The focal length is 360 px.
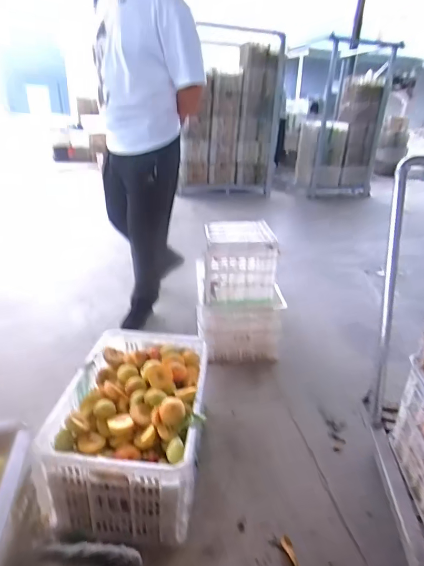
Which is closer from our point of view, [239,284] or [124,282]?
[239,284]

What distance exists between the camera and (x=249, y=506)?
3.248ft

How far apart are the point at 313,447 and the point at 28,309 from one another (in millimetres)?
1574

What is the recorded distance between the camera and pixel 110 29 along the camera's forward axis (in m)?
1.317

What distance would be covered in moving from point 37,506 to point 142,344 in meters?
0.557

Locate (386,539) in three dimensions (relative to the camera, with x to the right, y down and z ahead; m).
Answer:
(0.431, 0.632, 0.901)

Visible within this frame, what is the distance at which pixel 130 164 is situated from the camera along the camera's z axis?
5.344 feet

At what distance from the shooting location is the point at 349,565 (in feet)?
3.033

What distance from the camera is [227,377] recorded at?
162.5 cm

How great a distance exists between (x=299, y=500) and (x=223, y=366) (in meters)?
0.659

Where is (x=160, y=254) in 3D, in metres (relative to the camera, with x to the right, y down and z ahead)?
(-0.258, -0.143, 1.810)

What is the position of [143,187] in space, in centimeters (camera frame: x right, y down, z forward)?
(-31.0, -43.3, 165.6)

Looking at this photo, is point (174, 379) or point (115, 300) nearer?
point (174, 379)

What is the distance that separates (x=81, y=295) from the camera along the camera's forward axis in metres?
2.085

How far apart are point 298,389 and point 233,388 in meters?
0.314

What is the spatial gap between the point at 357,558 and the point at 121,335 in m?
0.937

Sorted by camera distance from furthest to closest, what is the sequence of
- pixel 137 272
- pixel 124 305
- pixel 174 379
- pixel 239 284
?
pixel 124 305 → pixel 137 272 → pixel 239 284 → pixel 174 379

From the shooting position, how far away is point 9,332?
5.968ft

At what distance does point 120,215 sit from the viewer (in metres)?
1.720

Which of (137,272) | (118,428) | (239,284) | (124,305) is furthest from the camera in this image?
(124,305)

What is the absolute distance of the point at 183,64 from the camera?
1.333m

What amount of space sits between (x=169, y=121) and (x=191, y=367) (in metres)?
1.021
